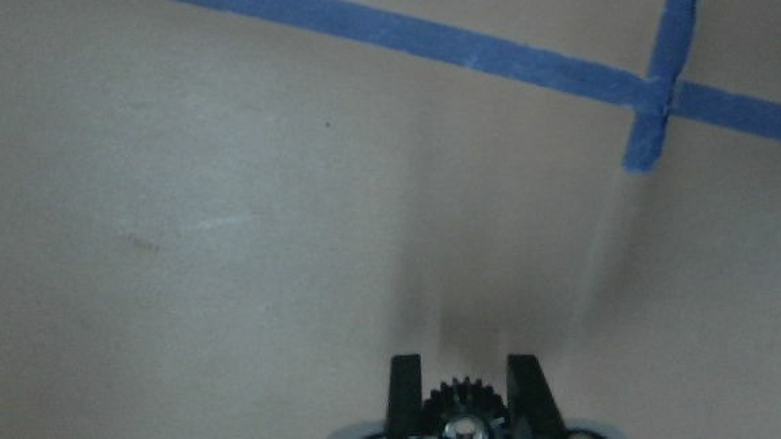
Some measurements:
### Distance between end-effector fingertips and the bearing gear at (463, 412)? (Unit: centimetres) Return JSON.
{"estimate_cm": 1.3}

